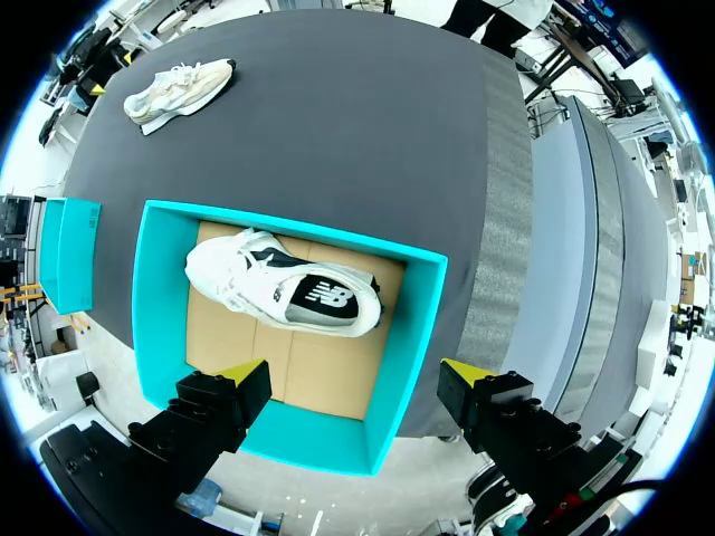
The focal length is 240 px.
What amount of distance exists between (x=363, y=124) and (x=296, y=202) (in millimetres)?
178

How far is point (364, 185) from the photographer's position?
35.0cm

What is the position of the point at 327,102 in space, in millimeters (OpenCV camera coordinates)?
(-50, -308, 341)

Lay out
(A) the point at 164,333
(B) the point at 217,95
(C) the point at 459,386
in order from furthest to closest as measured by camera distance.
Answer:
(B) the point at 217,95 > (A) the point at 164,333 > (C) the point at 459,386

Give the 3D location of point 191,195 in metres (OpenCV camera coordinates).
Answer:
(-0.302, -0.143, 0.341)

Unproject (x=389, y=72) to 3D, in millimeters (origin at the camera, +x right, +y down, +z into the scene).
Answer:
(67, -404, 341)

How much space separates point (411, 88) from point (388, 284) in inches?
14.88

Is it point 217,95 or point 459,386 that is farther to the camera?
point 217,95

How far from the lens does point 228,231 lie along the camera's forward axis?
342mm

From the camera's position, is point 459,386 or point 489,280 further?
point 489,280

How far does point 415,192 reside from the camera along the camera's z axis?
0.352m

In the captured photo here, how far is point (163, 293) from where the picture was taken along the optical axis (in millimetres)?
275

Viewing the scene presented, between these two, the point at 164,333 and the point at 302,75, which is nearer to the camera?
the point at 164,333

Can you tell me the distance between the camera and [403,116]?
346 mm

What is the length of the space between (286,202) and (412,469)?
1759mm

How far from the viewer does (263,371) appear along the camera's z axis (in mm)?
94

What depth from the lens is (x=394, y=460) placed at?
1.179 m

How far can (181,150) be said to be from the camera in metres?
0.334

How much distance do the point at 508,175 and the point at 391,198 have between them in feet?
0.823

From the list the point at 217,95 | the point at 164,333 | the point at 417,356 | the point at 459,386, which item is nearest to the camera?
the point at 459,386

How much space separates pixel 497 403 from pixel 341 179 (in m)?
0.351

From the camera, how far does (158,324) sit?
10.43 inches

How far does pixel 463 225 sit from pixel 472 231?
0.066 ft
